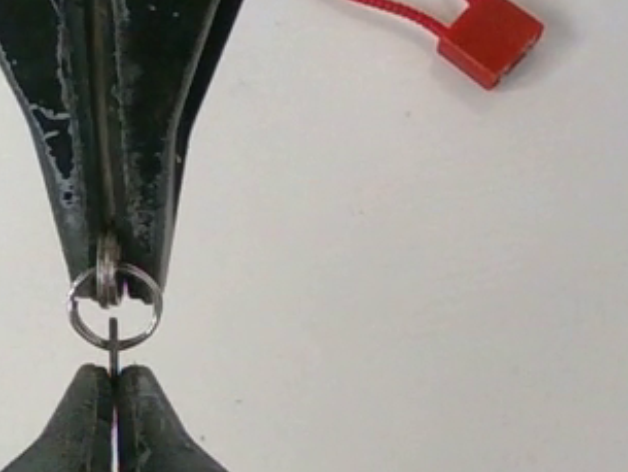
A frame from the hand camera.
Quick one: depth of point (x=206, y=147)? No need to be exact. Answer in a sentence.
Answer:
From where the picture was taken, point (x=206, y=147) is about 42 centimeters away.
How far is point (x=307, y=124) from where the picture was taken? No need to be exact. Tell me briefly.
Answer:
From the lens, point (x=307, y=124) is about 42 centimeters away.
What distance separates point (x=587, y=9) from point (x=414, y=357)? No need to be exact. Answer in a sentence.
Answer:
A string stretched from point (x=587, y=9) to point (x=414, y=357) would measure 18 centimeters.
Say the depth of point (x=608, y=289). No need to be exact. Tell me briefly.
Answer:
The distance between the lens and point (x=608, y=289) is 41 centimeters.
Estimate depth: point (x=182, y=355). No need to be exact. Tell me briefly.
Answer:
By my estimate, point (x=182, y=355) is 40 centimeters from the camera.
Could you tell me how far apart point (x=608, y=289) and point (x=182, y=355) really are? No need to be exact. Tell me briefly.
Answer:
distance from point (x=608, y=289) to point (x=182, y=355) is roughly 18 centimeters
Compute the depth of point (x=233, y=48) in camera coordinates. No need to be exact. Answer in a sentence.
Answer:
From where the picture was taken, point (x=233, y=48) is about 43 centimeters away.
